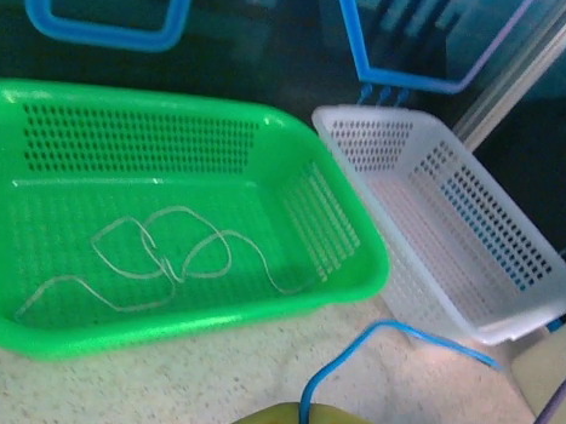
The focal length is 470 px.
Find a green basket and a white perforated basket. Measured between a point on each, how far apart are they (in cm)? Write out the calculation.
Green basket: pixel (45, 165), depth ≈ 46.7 cm
White perforated basket: pixel (475, 270), depth ≈ 68.5 cm
Offset across the image ≈ 52.3 cm
Depth offset = 68.5 - 46.7 = 21.8 cm
Total distance = sqrt(offset across the image^2 + depth offset^2) = sqrt(52.3^2 + 21.8^2) = 56.7 cm
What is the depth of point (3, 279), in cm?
38.8
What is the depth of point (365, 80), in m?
0.62
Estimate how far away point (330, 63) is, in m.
0.57
